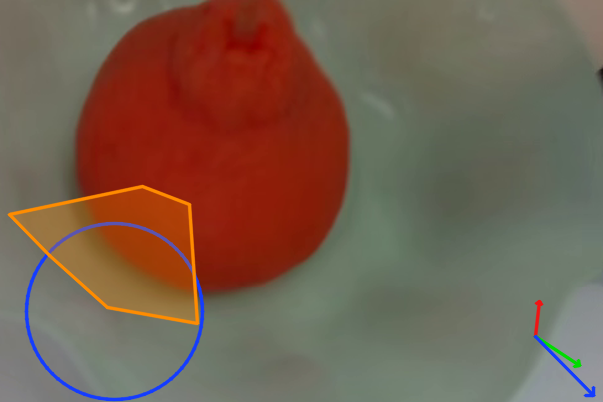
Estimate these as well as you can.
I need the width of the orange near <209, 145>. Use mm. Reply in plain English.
To fit around the orange near <209, 145>, the fingers should spread 79 millimeters.
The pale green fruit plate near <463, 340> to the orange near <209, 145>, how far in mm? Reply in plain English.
The distance of the pale green fruit plate near <463, 340> from the orange near <209, 145> is about 89 millimeters.
